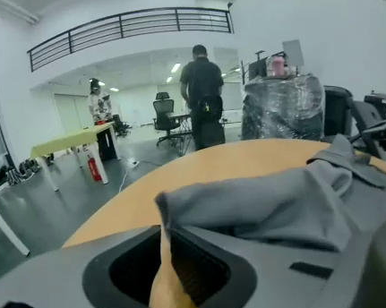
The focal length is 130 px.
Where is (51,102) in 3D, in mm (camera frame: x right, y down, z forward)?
(-4902, -1955, 3045)

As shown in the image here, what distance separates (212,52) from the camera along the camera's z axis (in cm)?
321.0

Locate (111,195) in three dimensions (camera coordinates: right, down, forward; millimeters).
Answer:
(-930, 490, 1339)

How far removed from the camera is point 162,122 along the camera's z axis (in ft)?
9.937

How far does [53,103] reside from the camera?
314.1 cm

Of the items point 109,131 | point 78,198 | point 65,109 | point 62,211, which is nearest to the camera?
point 62,211

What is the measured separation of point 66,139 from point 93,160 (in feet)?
1.549

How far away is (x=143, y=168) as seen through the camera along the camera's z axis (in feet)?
6.566

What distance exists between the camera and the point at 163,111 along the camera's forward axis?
10.131 feet

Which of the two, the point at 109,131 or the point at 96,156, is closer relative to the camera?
the point at 96,156

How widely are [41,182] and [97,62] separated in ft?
10.452

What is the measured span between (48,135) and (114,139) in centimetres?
325.4

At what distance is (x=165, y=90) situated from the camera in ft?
21.784

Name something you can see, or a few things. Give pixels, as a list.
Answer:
- railed gallery (130, 22)

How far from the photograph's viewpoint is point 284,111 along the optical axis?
0.923 metres

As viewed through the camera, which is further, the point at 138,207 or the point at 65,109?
the point at 65,109

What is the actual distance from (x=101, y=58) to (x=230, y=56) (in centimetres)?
376.3

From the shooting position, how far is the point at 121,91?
5.912 m
